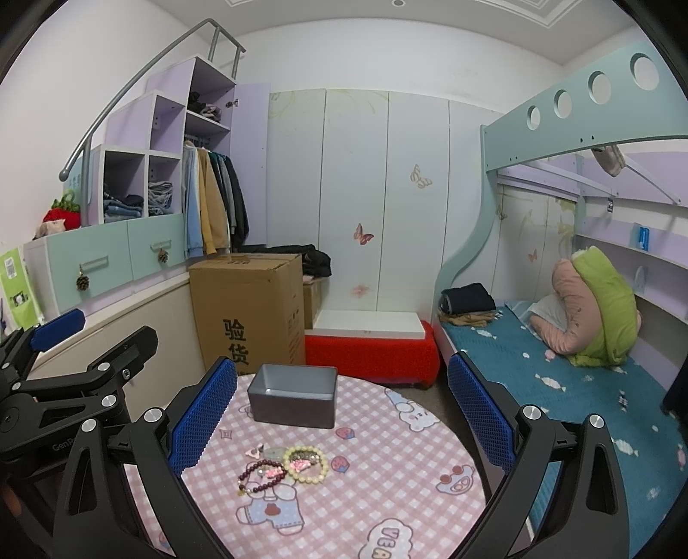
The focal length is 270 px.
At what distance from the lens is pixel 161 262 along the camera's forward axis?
3.265 ft

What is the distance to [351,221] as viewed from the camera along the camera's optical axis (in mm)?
1649

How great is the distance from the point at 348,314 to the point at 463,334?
0.755 metres

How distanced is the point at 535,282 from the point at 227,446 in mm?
2062

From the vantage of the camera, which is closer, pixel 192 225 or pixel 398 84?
pixel 192 225

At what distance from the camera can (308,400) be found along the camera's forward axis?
0.389m

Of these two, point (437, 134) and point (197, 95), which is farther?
point (437, 134)

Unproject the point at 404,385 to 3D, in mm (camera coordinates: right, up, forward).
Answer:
(417, -640, 1588)

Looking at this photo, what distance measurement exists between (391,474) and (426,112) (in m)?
1.831

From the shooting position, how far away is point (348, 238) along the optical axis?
1.682 meters

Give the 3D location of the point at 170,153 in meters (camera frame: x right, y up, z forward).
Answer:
(-0.796, 0.625, 0.948)

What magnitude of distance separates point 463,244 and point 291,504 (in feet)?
5.572

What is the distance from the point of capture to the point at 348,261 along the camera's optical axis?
5.650 feet

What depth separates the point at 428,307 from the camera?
175.0 cm

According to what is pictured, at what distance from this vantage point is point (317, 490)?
285 millimetres

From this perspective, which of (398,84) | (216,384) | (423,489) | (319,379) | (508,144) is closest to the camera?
(216,384)

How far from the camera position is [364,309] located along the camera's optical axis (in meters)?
1.803
